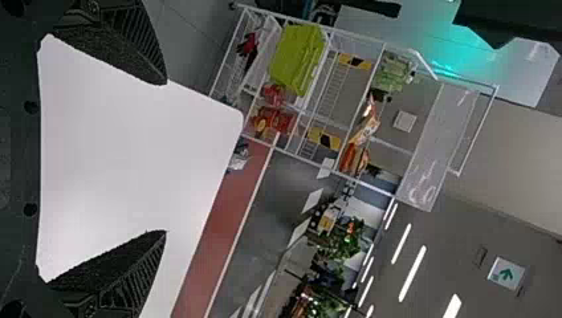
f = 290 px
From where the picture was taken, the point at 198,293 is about 3.224 m away.
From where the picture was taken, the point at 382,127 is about 2.104 m away.
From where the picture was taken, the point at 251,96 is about 2.110 m away.
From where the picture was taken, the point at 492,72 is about 1.905 m away.
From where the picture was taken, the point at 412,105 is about 2.033 m away.
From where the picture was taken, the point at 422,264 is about 5.694 m away.
